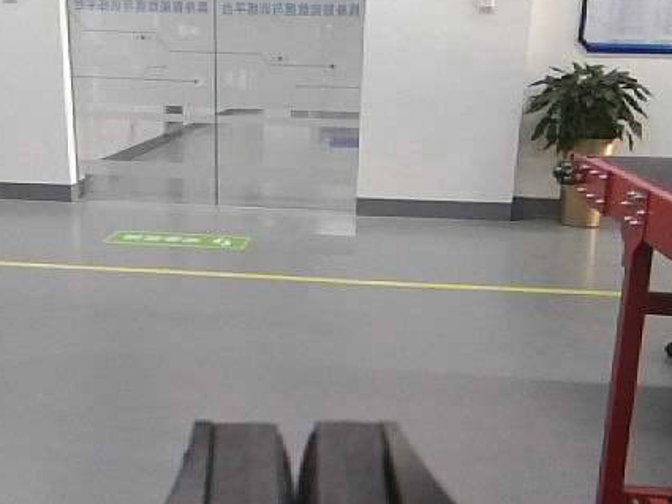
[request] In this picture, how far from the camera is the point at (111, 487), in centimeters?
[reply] approx. 176.3 cm
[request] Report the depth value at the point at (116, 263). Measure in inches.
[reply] approx. 140.5 in
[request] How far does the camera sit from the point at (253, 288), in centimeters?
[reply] approx. 327.1 cm
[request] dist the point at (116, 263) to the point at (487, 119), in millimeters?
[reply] approx. 2295 mm
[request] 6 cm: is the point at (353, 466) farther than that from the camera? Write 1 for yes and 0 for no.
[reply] 1
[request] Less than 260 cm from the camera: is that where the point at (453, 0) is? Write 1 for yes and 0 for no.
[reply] 0
